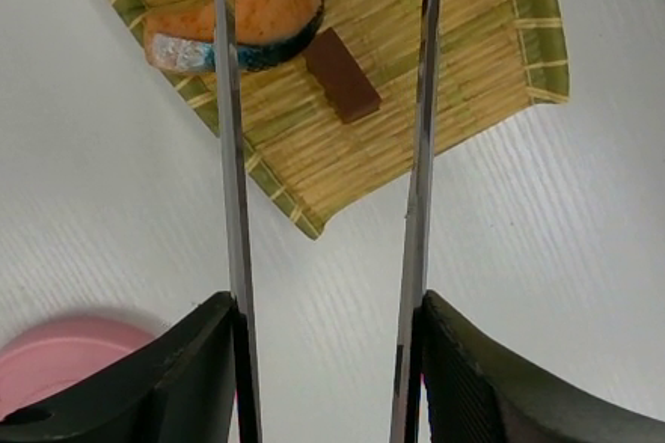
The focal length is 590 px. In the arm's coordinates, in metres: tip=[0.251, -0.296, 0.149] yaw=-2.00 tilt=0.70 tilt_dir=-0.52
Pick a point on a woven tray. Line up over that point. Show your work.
Woven tray: pixel (315, 164)
Going straight down, the gripper lands at: (309, 233)
Offset right in the picture ≈ 0.003 m
Offset up in the picture ≈ 0.029 m
Picture right, in the arm's axes = (cos(yaw), sin(yaw)) = (cos(-2.00), sin(-2.00)) = (-0.416, -0.909)
Picture up, in the arm's axes = (-sin(yaw), cos(yaw)) = (0.909, -0.416)
Move = offset right × picture right + offset up × picture up = 0.003 × (-0.416, -0.909) + 0.029 × (0.909, -0.416) = (0.025, -0.015) m
New position = tip + move = (0.251, -0.296) + (0.025, -0.015) = (0.276, -0.311) m
Distance to move = √(0.025² + (-0.015)²) = 0.029 m
Already lined up (within 0.02 m)? 0.029 ≥ 0.02, so no
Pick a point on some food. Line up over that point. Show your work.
Food: pixel (278, 11)
Going straight down, the gripper lands at: (309, 233)
Offset right in the picture ≈ -0.012 m
Offset up in the picture ≈ 0.090 m
Picture right, in the arm's axes = (cos(yaw), sin(yaw)) = (cos(-2.00), sin(-2.00)) = (-0.416, -0.909)
Picture up, in the arm's axes = (-sin(yaw), cos(yaw)) = (0.909, -0.416)
Move = offset right × picture right + offset up × picture up = -0.012 × (-0.416, -0.909) + 0.090 × (0.909, -0.416) = (0.087, -0.027) m
New position = tip + move = (0.251, -0.296) + (0.087, -0.027) = (0.338, -0.323) m
Distance to move = √(0.087² + (-0.027)²) = 0.091 m
Already lined up (within 0.02 m)? 0.091 ≥ 0.02, so no
